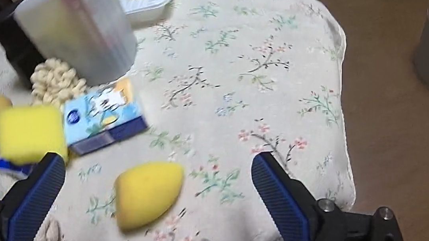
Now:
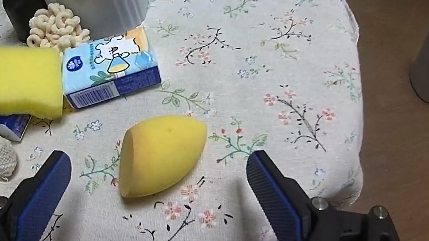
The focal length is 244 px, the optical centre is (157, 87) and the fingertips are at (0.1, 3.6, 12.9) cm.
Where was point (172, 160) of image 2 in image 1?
[152, 200]
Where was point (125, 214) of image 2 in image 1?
out of view
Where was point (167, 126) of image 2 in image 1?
[145, 175]
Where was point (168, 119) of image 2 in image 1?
[148, 167]
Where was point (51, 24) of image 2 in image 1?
[50, 79]
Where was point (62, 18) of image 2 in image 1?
[59, 73]
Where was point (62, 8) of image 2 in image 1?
[58, 63]
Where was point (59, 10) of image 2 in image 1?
[55, 66]
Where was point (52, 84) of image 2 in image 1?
[56, 137]
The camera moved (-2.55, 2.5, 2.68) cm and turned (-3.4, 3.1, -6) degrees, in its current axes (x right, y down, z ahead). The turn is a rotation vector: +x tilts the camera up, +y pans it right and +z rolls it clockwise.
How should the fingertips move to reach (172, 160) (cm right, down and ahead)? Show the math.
Same point in image 1: (152, 200)
Lens distortion: noticeable, but triangulation still works here
With the camera's turn undone = (152, 200) rotated by (3.4, -3.1, 6) degrees = (128, 181)
Parallax in x = 128 - 172 = -44 px
Pixels from centre = 128 - 157 = -29 px
Depth = (focal length * move right - pixels from centre * move ahead) / parallax = (244 * (-2.55) - (-29) * 2.68) / (-44) = (-622.2 - (-77.72)) / (-44) = -544.48 / (-44) = 12.4 cm
Right of the camera ~ 0.8 cm
Down from the camera ~ 3.9 cm
From the fingertips = (right, down, depth) - fingertips = (0.8, 3.9, 12.4) - (0.1, 3.6, 12.9) = (0.7, 0.3, -0.5) cm
Between the fingers? yes
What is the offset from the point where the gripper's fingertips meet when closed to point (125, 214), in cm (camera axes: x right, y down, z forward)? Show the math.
Same point in image 1: out of view, so can't triangulate
Depth by eye ~ 12.9 cm
Right of the camera ~ -1.9 cm
Down from the camera ~ 7.5 cm
From the fingertips = (right, down, depth) - fingertips = (-1.9, 7.5, 12.9) - (0.1, 3.6, 12.9) = (-2.0, 3.9, 0.0) cm
Between the fingers? no
